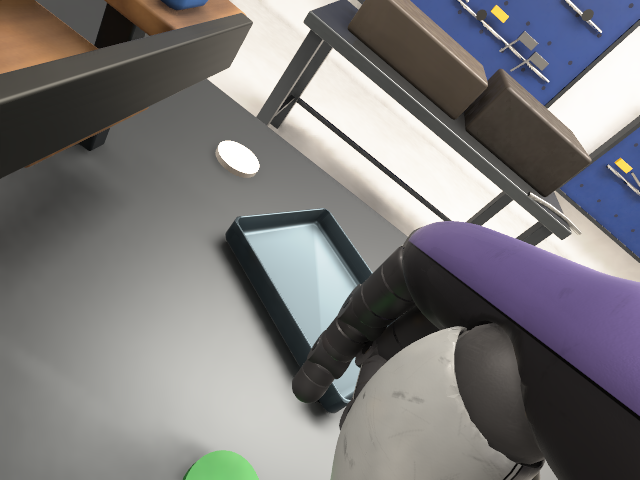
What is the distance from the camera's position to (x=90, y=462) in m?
0.275

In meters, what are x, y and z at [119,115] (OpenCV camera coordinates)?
(-0.126, -0.078, 0.270)

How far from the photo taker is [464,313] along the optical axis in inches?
5.59

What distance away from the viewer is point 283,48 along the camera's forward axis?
3.134m

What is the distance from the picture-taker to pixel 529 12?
9.664 ft

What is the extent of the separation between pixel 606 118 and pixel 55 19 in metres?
3.910

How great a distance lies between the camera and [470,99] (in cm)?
163.1

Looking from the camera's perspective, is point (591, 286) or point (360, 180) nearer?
point (591, 286)

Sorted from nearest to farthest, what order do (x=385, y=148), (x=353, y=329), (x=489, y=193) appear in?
(x=353, y=329) < (x=385, y=148) < (x=489, y=193)

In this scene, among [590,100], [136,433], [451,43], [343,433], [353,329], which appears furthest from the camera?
[590,100]

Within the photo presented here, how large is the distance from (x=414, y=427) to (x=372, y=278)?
0.438 feet

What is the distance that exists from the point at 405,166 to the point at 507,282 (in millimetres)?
3045

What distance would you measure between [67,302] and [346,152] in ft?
7.925

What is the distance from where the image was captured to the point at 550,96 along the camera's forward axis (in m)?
3.185

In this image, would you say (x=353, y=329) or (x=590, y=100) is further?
(x=590, y=100)

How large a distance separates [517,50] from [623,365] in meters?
3.567

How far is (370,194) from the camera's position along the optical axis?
8.129 feet

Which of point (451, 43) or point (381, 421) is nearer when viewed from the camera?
point (381, 421)

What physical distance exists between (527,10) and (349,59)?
6.984 feet

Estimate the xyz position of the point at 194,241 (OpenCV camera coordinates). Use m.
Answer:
(-0.129, 0.002, 0.442)

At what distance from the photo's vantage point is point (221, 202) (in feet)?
1.653

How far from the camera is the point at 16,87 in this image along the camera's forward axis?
17.9cm

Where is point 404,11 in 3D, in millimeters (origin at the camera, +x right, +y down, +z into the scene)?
(302, -816, 1535)
